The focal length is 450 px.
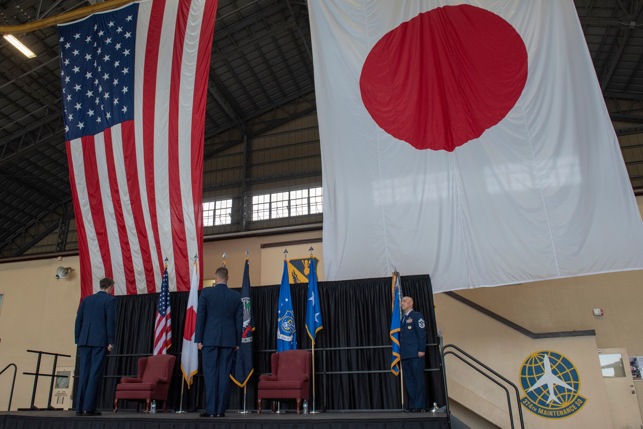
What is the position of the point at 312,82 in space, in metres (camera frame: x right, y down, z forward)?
(-0.36, -5.39, 18.30)

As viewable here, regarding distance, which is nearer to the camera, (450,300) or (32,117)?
(450,300)

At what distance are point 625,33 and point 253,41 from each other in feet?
38.5

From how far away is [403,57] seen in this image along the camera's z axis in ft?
20.0

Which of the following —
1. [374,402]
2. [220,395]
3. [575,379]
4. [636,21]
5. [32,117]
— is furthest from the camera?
[32,117]

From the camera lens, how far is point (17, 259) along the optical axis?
32.7 feet

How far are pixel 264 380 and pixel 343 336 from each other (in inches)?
46.4

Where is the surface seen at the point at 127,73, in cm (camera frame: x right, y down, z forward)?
(-311, -226, 719)

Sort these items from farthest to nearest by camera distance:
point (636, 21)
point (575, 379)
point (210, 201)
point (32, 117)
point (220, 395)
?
point (210, 201)
point (32, 117)
point (636, 21)
point (575, 379)
point (220, 395)

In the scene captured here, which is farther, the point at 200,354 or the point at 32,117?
the point at 32,117

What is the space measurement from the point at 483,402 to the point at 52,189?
20.4 m

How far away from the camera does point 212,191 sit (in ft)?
63.3

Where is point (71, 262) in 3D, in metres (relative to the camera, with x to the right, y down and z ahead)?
(-5.37, 1.02, 9.63)

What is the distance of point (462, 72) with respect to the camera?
5832 mm

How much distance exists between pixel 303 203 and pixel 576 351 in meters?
12.0

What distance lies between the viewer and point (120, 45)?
7348mm

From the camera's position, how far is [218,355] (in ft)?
15.2

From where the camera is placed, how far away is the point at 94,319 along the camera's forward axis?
4957 millimetres

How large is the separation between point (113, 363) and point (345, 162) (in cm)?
457

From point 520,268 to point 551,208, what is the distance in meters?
0.79

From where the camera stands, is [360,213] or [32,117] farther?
[32,117]

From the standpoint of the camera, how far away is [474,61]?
230 inches

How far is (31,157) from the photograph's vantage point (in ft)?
58.1
